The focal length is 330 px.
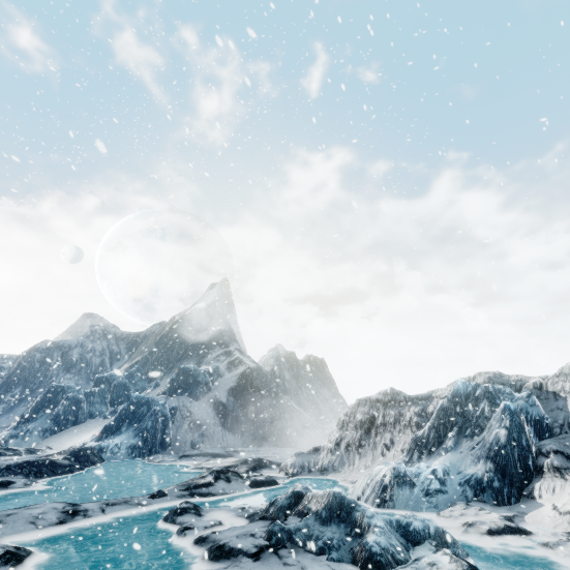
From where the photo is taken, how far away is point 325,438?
51327mm

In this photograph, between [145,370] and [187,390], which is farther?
[145,370]

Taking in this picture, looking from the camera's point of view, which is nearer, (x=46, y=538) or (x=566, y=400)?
(x=46, y=538)

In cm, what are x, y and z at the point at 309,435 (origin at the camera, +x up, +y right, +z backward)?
(-2019, 334, -4430)

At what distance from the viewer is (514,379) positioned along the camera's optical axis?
20.3 metres

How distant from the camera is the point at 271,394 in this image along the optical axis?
4618cm

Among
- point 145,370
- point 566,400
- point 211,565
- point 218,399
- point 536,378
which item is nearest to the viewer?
point 211,565

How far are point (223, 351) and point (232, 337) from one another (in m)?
7.29

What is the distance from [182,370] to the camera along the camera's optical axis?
45.3 metres

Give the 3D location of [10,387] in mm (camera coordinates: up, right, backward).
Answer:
(-23233, -61245, -76261)

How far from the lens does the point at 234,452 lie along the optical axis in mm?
32183

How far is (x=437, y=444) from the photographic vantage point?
1636cm

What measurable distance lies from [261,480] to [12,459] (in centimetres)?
2184

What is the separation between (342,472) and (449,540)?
12796 mm

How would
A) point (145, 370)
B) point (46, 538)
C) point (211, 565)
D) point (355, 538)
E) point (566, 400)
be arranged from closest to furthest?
point (211, 565) → point (355, 538) → point (46, 538) → point (566, 400) → point (145, 370)

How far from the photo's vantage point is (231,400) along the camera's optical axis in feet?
141

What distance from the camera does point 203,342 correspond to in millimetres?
62165

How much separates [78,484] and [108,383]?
34.6m

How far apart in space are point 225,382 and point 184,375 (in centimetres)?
577

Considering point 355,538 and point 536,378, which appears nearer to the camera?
point 355,538

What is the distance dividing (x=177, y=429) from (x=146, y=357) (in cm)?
2540

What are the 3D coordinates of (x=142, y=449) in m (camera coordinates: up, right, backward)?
(-15.70, -13.48, -31.95)

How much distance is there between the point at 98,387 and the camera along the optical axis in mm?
50059
